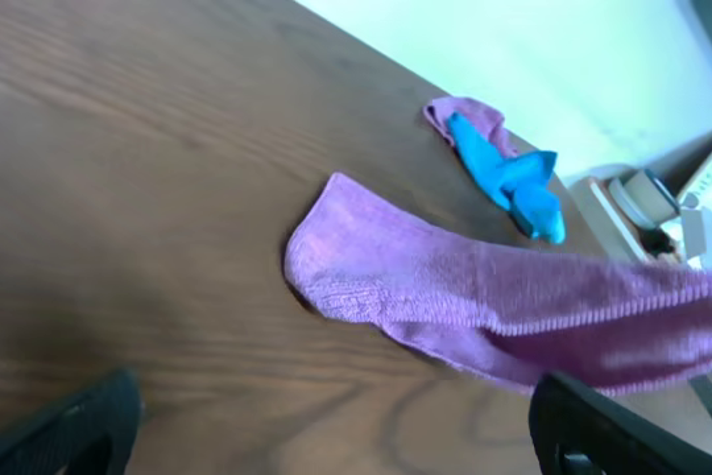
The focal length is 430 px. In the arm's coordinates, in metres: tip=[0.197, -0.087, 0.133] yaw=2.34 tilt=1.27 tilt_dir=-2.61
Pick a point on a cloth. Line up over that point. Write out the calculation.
Cloth: pixel (657, 327)
Spot straight below the gripper: below the picture
Error right in the picture ≈ 0.195 m
Error up in the picture ≈ 0.075 m
Picture right, in the arm's axes = (cos(yaw), sin(yaw)) = (cos(2.34), sin(2.34)) = (-0.696, 0.718)
Picture up, in the arm's axes = (-sin(yaw), cos(yaw)) = (-0.718, -0.696)
Move = error right × picture right + error up × picture up = 0.195 × (-0.696, 0.718) + 0.075 × (-0.718, -0.696) = (-0.190, 0.088) m
New position = tip + move = (0.197, -0.087) + (-0.190, 0.088) = (0.007, 0.001) m
Distance to move = √((-0.190)² + 0.088²) = 0.209 m
Lined up already (within 0.02 m)? 0.209 ≥ 0.02, so no
